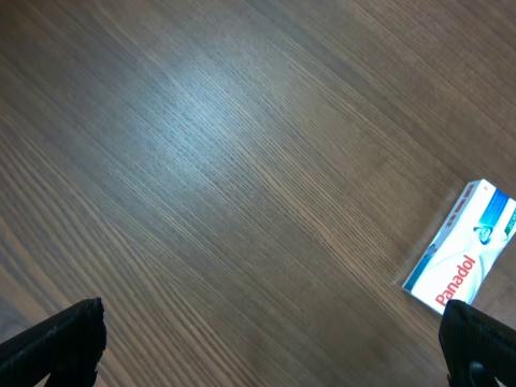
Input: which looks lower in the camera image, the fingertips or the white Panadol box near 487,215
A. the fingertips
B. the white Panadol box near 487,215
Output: A.
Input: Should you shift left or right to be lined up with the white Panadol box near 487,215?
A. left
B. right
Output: B.
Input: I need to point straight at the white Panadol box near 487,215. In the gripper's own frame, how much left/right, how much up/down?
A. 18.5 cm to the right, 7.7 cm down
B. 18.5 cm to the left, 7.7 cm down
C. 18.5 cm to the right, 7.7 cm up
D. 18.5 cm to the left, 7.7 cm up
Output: A.
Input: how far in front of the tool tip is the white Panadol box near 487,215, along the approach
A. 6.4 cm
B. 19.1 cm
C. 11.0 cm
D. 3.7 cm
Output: B.
